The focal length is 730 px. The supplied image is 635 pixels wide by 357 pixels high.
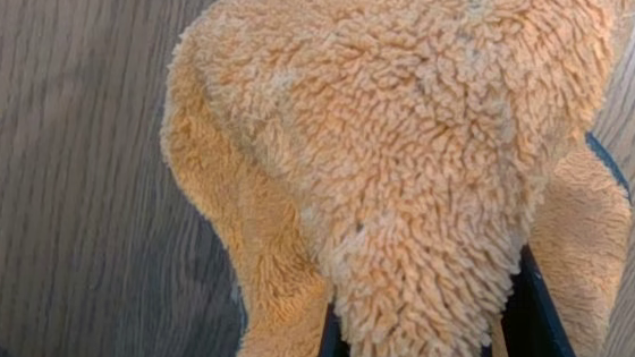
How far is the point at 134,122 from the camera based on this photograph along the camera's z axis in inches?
17.59

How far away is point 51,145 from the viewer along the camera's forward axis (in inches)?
17.99

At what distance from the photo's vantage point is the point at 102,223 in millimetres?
472

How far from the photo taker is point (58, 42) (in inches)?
17.11

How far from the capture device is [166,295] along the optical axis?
0.485 metres

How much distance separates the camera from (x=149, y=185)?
45.9 centimetres

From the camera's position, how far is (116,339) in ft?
1.641

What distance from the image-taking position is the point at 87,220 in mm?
471

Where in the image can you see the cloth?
(421, 102)

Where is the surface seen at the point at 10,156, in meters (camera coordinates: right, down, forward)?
(-0.188, -0.013, 0.462)
